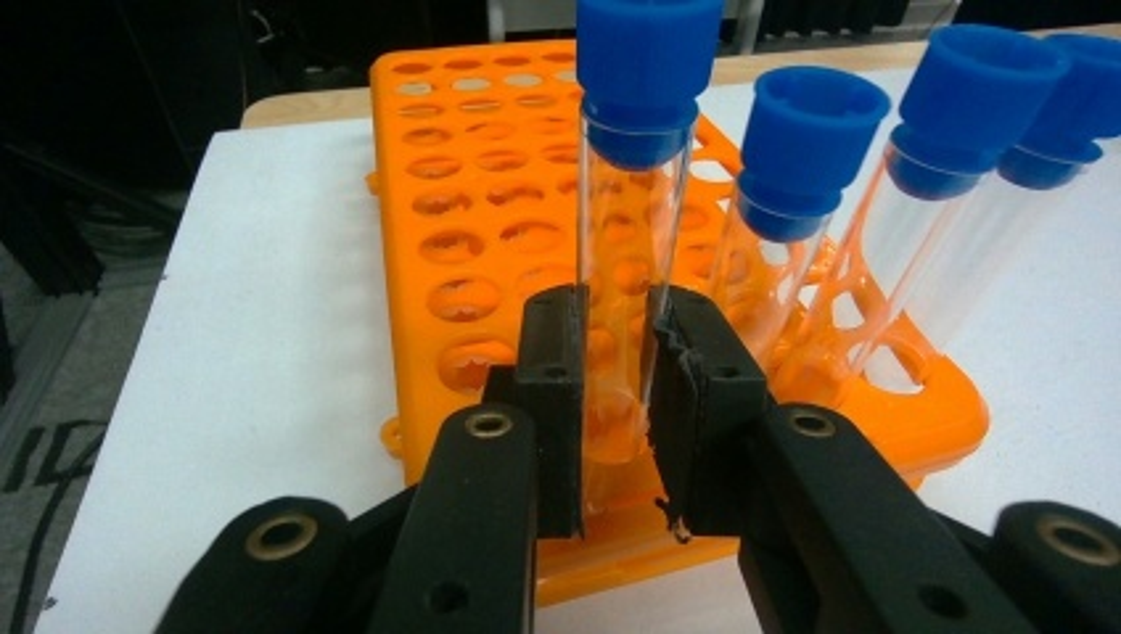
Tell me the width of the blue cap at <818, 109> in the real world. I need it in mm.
15 mm.
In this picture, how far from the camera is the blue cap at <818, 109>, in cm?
7.4 cm.
